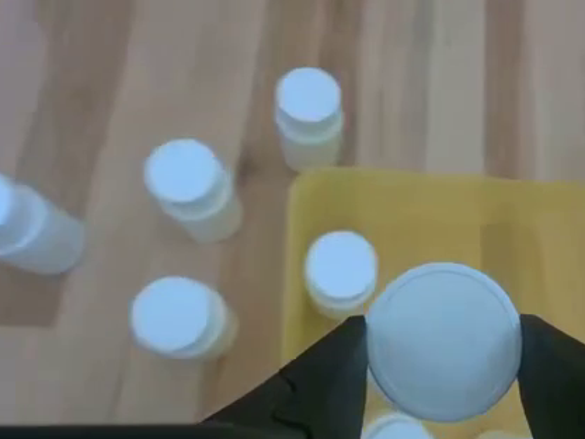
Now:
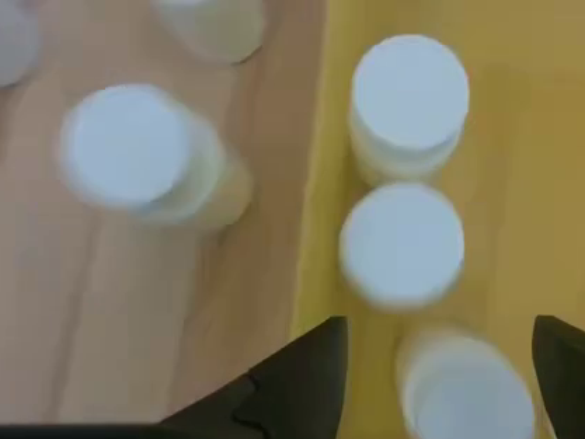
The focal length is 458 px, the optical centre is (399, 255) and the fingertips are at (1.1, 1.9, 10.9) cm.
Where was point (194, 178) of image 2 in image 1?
[209, 329]
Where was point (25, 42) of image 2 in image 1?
[78, 242]
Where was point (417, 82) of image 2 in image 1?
[346, 260]
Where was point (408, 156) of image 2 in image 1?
[346, 300]
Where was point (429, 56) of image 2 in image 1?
[352, 245]
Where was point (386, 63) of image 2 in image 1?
[327, 251]
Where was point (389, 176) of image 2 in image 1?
[336, 312]
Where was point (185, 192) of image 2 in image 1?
[205, 338]
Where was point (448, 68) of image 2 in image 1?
[363, 251]
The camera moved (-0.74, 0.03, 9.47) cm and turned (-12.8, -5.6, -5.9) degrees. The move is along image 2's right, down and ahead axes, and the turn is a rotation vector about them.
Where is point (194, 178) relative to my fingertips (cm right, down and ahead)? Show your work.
In image 1: (209, 329)
Lens distortion: small
Corrected for the turn = (209, 329) rotated by (12.8, 5.6, 5.9) degrees = (260, 209)
Disparity in x = 260 - 194 = 66 px
Pixels from centre = 260 - 399 = -139 px
Depth = (focal length × move right - pixels from centre × move ahead) / disparity = (458 × (-0.74) - (-139) × 9.47) / 66 = (-338.92 - (-1316.33)) / 66 = 977.41 / 66 = 14.8 cm
Right of the camera = (x - centre x) × depth / focal length = (194 - 399) × 14.8 / 458 = -6.6 cm
Down from the camera = (y - centre y) × depth / focal length = (178 - 255) × 14.8 / 458 = -2.5 cm
From the fingertips = (right, down, depth) - fingertips = (-6.6, -2.5, 14.8) - (1.1, 1.9, 10.9) = (-7.7, -4.4, 3.9) cm
Between the fingers? no
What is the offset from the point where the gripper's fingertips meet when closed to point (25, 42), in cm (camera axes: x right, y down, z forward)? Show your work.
In image 1: (78, 242)
Lens distortion: small
Corrected for the turn = (78, 242) rotated by (12.8, 5.6, 5.9) degrees = (138, 111)
Disparity in x = 138 - 25 = 113 px
Pixels from centre = 138 - 399 = -261 px
Depth = (focal length × move right - pixels from centre × move ahead) / disparity = (458 × (-0.74) - (-261) × 9.47) / 113 = (-338.92 - (-2471.67)) / 113 = 2132.75 / 113 = 18.9 cm
Right of the camera ≈ -15.6 cm
Down from the camera ≈ -8.8 cm
From the fingertips = (right, down, depth) - fingertips = (-15.6, -8.8, 18.9) - (1.1, 1.9, 10.9) = (-16.7, -10.7, 8.0) cm
Between the fingers? no
